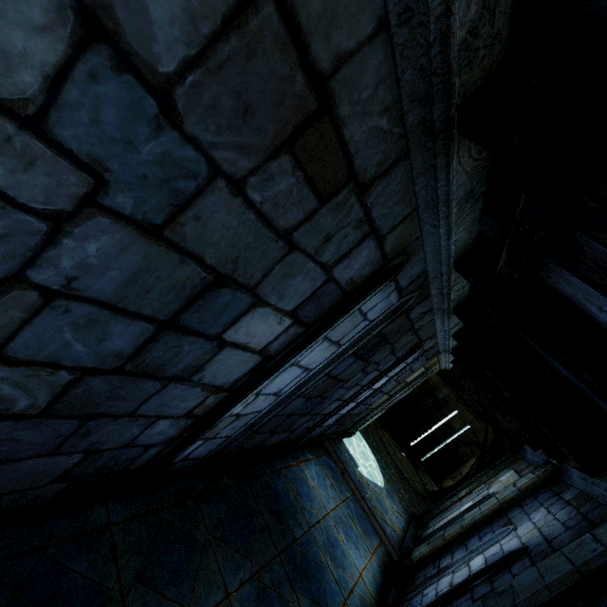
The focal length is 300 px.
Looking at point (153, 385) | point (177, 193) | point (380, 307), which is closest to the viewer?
point (177, 193)

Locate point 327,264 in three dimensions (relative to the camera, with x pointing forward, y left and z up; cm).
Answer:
(223, -18, 29)

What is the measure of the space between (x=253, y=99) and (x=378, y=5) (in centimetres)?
59

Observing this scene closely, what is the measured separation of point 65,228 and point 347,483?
329 inches

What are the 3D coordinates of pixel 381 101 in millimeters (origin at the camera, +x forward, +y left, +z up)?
(1464, -377, 972)

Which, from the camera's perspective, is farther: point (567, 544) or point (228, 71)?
point (567, 544)

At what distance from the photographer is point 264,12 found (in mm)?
983

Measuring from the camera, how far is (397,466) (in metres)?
12.8

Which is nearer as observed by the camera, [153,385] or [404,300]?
[153,385]

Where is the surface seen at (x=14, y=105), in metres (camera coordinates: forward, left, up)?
(0.85, 0.81, 0.55)

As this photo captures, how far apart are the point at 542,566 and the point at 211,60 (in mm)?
5498

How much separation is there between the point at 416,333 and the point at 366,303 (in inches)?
96.6

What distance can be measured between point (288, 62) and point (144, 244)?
3.08 feet

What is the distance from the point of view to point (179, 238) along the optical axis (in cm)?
142

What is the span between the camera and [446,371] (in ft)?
41.3

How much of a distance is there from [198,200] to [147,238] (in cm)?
28

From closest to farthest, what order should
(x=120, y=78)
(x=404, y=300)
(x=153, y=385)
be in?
1. (x=120, y=78)
2. (x=153, y=385)
3. (x=404, y=300)

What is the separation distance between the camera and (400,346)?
5.16 meters

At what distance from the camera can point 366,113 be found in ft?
4.81

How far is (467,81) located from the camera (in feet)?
4.75

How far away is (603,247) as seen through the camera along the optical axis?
179 centimetres

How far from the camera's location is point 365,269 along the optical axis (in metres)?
2.58
